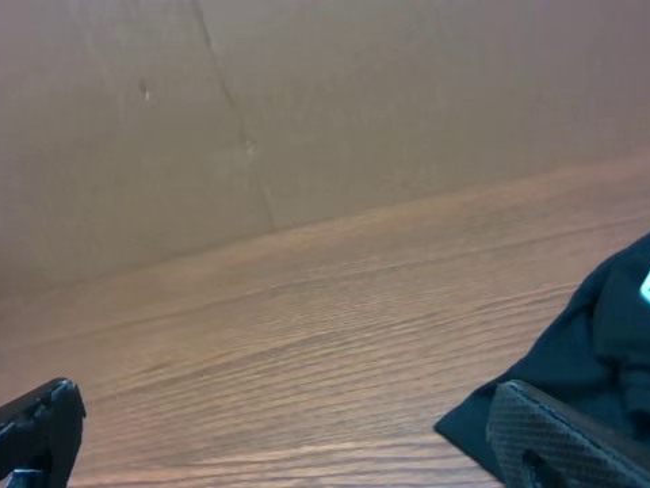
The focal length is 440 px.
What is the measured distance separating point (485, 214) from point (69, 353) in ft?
1.699

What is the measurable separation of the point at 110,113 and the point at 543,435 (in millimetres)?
604

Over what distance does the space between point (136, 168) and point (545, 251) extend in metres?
0.509

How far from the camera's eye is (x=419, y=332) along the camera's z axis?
0.385 meters

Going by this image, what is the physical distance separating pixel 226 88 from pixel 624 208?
1.521ft

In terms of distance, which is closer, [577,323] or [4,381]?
[577,323]

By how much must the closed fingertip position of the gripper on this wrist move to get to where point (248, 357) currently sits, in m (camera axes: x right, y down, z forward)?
(-0.064, 0.072, 0.314)

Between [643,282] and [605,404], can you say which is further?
[643,282]

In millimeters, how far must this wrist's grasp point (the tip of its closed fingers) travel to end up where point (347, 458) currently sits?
227

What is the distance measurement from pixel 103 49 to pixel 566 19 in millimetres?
546

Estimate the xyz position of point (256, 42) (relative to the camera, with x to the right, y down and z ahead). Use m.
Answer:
(-0.083, -0.242, 0.520)

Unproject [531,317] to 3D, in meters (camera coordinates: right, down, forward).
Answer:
(0.165, 0.059, 0.369)

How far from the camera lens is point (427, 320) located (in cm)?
39.7

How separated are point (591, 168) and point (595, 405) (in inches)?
15.62

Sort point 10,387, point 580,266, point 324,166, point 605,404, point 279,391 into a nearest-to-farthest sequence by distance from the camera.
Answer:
point 605,404, point 279,391, point 580,266, point 10,387, point 324,166

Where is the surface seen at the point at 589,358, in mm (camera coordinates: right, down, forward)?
(168, 73, 294)

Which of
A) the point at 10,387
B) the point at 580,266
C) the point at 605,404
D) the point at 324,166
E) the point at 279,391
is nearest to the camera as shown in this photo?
the point at 605,404

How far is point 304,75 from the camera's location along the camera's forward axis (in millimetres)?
540

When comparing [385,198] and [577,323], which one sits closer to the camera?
[577,323]

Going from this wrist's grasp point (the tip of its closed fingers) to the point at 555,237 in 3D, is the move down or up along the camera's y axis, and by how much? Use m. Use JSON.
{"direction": "up", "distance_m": 0.041}

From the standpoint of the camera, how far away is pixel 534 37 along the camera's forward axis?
1.737 ft

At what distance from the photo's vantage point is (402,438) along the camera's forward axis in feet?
0.976

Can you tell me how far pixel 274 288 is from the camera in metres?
0.507

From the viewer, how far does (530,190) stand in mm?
566

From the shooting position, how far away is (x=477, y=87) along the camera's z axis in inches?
21.84

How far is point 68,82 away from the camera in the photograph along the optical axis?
52.8 centimetres

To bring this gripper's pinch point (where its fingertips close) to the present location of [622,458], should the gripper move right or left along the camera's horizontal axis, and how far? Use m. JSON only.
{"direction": "right", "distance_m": 0.050}
